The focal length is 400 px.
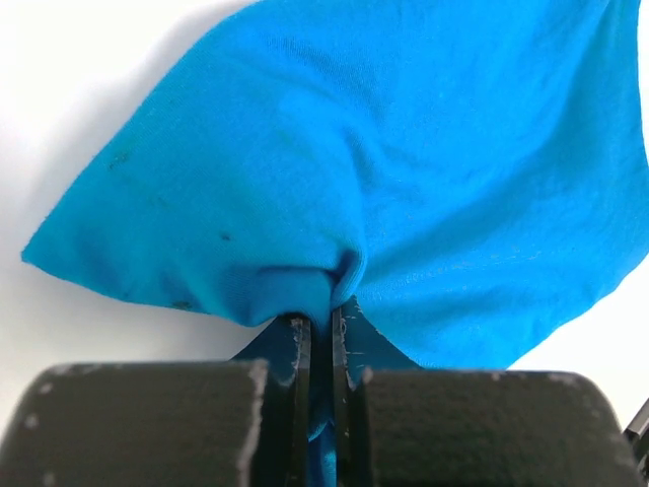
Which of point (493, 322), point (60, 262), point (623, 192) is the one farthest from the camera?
point (623, 192)

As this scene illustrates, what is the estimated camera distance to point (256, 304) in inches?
4.84

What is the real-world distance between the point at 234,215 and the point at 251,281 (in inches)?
0.84

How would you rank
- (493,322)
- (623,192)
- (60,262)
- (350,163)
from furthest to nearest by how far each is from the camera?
(623,192) > (493,322) > (350,163) > (60,262)

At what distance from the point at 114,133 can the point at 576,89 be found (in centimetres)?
21.8

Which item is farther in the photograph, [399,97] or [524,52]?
[524,52]

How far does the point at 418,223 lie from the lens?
170 millimetres

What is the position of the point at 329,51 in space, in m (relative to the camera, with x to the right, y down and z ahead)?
(0.000, -0.061, 0.128)

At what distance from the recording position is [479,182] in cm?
18.5

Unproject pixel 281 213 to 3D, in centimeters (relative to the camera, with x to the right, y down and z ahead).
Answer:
(-1.5, -0.9, 12.5)

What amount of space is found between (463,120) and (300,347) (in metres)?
0.130

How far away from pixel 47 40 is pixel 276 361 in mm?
98

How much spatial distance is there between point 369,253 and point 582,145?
146mm

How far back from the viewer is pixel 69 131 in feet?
0.343

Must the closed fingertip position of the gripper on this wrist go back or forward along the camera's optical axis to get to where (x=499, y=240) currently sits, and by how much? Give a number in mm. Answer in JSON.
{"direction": "forward", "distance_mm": 43}

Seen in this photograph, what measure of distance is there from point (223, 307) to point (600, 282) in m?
0.244

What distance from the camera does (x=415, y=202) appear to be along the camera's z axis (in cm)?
16.5

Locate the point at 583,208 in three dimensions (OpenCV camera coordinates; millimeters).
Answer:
(145, -19, 223)

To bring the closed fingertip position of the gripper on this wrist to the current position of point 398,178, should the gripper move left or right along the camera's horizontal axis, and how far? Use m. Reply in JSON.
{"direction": "right", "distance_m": 0.029}

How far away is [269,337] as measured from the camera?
93 millimetres

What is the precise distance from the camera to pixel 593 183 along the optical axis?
0.222 metres

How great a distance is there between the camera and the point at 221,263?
122 millimetres

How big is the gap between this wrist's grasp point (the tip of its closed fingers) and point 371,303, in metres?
0.025

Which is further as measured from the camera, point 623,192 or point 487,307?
point 623,192

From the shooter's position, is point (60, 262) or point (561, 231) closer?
point (60, 262)

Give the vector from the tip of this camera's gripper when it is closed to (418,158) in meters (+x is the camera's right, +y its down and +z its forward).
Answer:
(0.039, -0.051, 0.011)

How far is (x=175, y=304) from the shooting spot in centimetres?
12.2
